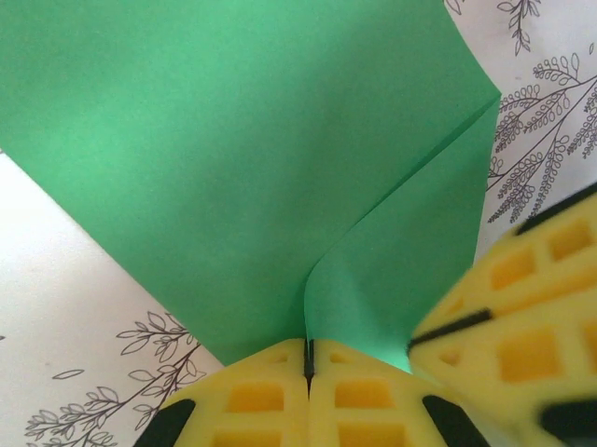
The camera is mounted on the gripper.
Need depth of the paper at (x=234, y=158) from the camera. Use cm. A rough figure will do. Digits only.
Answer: 8
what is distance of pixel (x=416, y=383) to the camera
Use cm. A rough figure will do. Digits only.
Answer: 7
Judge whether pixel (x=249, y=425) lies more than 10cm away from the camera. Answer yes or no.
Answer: no
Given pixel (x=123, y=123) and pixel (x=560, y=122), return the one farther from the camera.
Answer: pixel (x=560, y=122)
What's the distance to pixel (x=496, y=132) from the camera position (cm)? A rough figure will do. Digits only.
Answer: 10
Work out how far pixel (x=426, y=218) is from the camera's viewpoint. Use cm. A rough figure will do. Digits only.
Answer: 10
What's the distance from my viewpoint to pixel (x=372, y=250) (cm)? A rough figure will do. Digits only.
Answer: 9
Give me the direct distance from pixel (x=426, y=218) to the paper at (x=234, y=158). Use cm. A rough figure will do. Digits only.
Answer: 5
